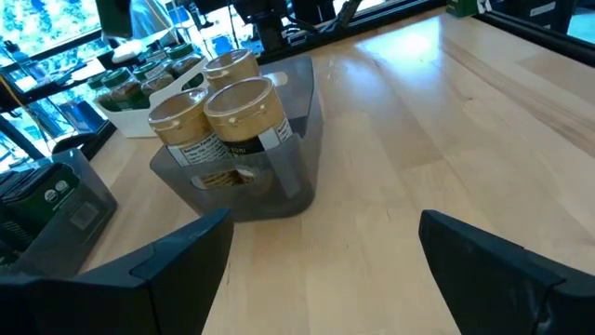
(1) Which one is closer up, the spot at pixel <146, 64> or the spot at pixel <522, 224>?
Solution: the spot at pixel <522, 224>
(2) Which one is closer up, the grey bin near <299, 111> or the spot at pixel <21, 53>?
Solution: the grey bin near <299, 111>
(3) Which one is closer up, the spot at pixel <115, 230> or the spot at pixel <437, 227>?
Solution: the spot at pixel <437, 227>
